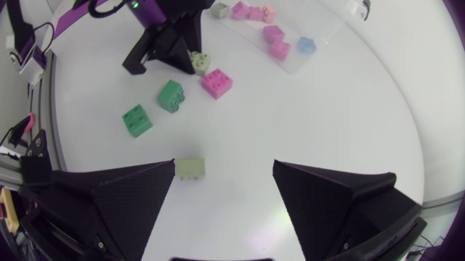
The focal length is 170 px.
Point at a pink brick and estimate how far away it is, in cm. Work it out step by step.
Pixel: (216, 83)
Edges: (208, 75), (225, 92)
Apparent span = √((225 - 208)² + (92 - 75)²) = 24 px
True span ≈ 3.4 cm
Depth = focal length × true span / apparent span = 170 × 3.4 / 24 = 24.1 cm
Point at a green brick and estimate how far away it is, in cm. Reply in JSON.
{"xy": [136, 119], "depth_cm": 19.4}
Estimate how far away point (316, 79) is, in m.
0.277
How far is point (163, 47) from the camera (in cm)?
15.2
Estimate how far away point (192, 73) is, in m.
0.240
